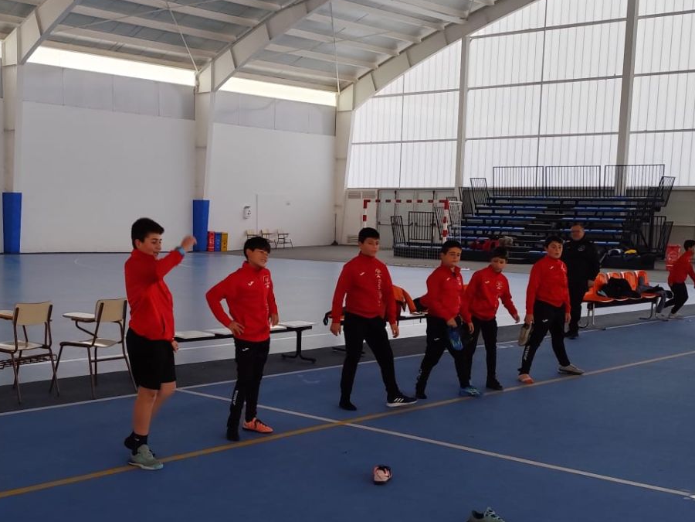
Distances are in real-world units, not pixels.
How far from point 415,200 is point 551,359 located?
29668 millimetres

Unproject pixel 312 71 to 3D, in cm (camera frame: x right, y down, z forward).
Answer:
(-157, -809, 4239)

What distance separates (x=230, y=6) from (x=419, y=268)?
38.4 feet

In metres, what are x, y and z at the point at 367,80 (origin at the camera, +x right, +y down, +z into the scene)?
(0.82, -8.02, 44.20)

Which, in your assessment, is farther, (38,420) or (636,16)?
(636,16)

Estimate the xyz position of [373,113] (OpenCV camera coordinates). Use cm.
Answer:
(112, -661, 4459)

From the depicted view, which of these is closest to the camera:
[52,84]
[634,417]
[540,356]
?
[634,417]

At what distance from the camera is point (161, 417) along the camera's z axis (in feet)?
28.8

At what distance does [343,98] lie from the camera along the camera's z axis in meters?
45.0

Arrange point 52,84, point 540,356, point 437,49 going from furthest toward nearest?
1. point 437,49
2. point 52,84
3. point 540,356

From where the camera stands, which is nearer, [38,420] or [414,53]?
[38,420]

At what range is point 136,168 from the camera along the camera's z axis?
36560mm

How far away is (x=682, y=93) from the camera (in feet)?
118

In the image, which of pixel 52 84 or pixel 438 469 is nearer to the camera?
pixel 438 469

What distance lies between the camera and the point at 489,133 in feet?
134

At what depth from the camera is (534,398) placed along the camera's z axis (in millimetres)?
10495

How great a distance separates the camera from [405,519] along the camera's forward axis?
6.10 meters

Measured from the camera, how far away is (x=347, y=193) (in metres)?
45.4

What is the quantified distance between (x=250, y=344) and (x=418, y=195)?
3511 cm

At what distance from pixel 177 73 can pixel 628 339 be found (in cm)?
2632

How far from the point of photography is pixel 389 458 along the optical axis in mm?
7635

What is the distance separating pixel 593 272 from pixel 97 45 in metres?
24.4

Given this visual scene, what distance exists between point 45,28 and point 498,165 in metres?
19.0
